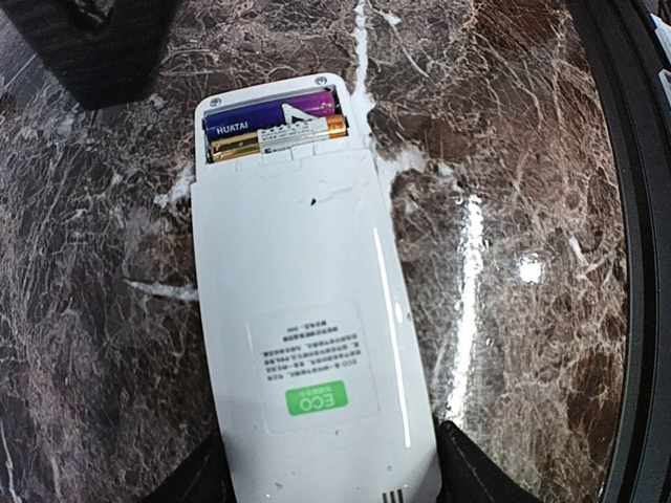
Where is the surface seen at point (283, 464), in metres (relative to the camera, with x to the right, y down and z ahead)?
(-0.011, 0.053, 0.079)

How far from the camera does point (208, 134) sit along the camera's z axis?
4.23 inches

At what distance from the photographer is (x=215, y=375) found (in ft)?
0.282

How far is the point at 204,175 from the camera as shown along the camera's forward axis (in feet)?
0.335

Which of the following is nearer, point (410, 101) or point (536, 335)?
point (536, 335)

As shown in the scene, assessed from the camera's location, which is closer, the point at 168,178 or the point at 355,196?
the point at 355,196

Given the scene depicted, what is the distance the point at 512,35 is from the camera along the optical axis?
0.132 meters

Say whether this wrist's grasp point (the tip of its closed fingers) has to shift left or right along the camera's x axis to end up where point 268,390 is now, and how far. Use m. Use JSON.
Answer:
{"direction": "left", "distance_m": 0.017}

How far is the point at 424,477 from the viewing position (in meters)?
0.077

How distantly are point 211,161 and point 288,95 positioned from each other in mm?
33

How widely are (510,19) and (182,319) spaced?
19.4 centimetres

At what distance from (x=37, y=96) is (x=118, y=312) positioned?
13.9cm

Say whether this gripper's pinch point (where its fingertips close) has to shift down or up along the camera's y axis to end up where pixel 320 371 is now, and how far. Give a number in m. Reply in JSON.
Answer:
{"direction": "up", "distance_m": 0.025}

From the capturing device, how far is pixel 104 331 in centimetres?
10.7

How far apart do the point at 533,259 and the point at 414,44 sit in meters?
0.098

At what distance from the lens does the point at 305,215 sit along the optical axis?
9.5cm

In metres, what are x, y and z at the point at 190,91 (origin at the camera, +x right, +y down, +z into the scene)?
(-0.055, -0.066, 0.129)

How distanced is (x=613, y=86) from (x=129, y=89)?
19.8cm

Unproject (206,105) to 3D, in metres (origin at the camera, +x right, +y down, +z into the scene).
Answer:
(-0.041, -0.050, 0.110)

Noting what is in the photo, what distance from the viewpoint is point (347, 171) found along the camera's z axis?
0.323 ft

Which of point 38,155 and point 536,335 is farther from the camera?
point 38,155

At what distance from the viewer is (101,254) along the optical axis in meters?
0.114

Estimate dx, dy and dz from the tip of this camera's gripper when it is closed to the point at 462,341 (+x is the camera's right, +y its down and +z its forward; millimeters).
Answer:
(39, -27, 10)

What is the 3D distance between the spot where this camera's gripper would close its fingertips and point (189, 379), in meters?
0.049

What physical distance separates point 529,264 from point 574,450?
0.068 meters
